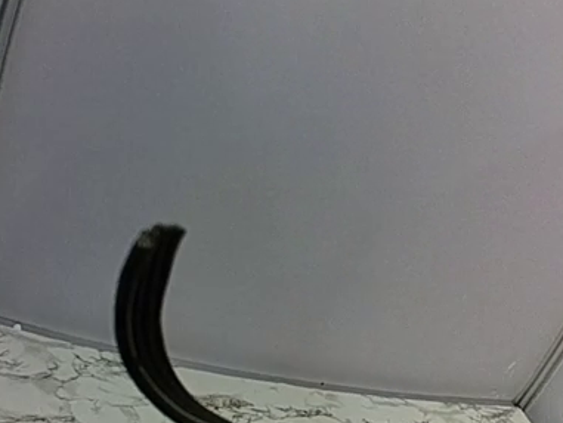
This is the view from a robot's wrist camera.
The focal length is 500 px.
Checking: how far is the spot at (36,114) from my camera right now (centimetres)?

Estimated at 61.3 cm.

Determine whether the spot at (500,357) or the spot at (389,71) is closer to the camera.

I'd say the spot at (389,71).

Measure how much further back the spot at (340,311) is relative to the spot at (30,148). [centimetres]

I'd say 20.4 cm.

